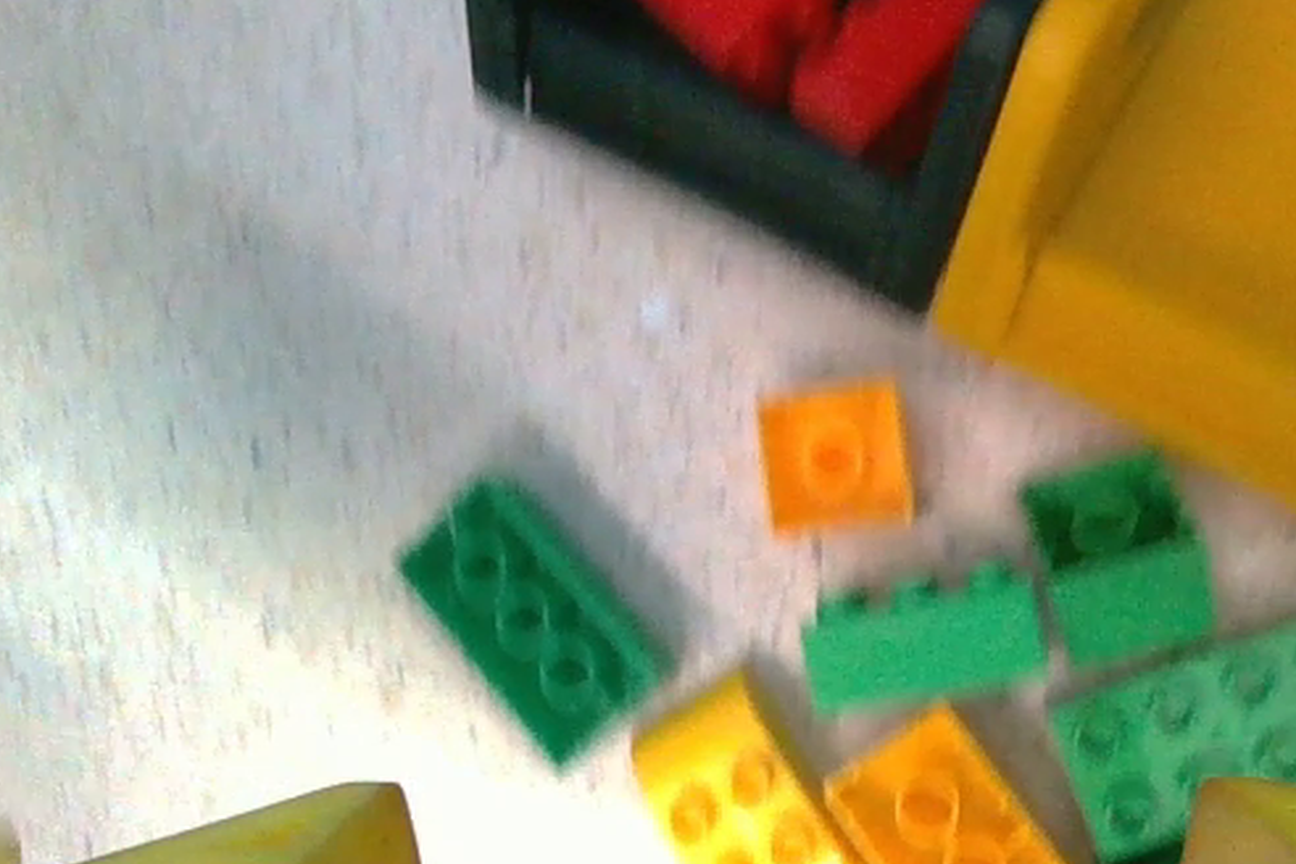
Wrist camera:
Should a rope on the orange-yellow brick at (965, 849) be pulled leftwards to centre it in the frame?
yes

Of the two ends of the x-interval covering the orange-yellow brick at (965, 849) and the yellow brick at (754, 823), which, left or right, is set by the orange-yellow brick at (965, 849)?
right

